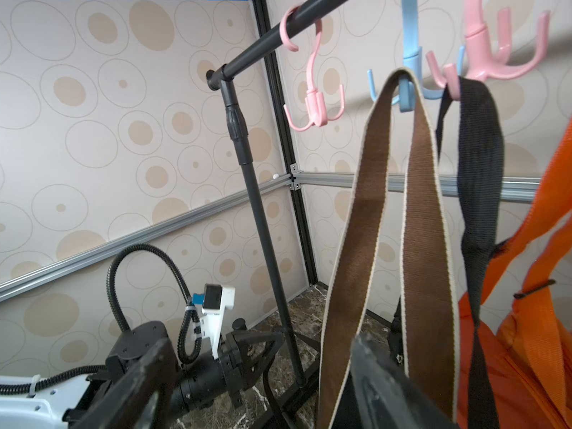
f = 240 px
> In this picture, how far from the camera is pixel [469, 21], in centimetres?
Around 17.5 centimetres
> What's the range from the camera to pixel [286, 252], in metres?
Around 0.949 metres
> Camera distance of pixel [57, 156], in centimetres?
Around 49.5 centimetres
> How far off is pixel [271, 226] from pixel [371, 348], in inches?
Around 31.7 inches
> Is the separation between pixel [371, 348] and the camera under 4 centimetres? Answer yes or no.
No
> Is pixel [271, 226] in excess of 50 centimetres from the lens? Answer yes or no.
Yes
